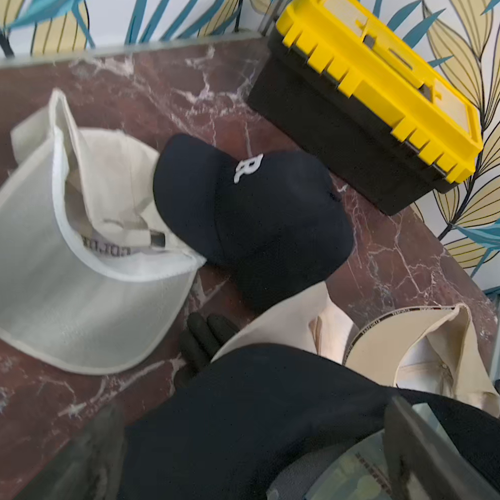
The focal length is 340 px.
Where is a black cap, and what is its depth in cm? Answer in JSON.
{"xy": [258, 212], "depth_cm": 36.2}
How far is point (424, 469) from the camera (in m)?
0.073
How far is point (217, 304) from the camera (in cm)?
37.7
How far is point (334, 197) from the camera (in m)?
0.386
